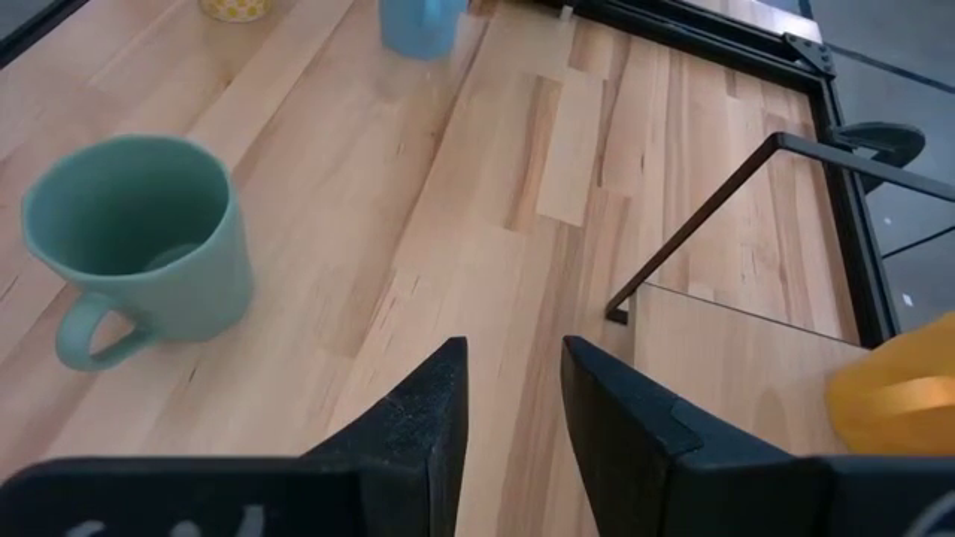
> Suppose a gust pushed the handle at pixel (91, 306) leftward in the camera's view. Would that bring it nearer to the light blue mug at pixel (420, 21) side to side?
No.
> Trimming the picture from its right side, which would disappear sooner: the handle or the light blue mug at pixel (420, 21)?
The light blue mug.
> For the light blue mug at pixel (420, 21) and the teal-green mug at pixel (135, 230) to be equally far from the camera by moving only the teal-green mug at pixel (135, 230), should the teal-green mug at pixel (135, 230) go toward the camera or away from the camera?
Away from the camera.
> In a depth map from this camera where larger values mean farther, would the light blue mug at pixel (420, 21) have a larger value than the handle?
Yes.
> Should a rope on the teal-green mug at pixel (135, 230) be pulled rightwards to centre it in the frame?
Yes.
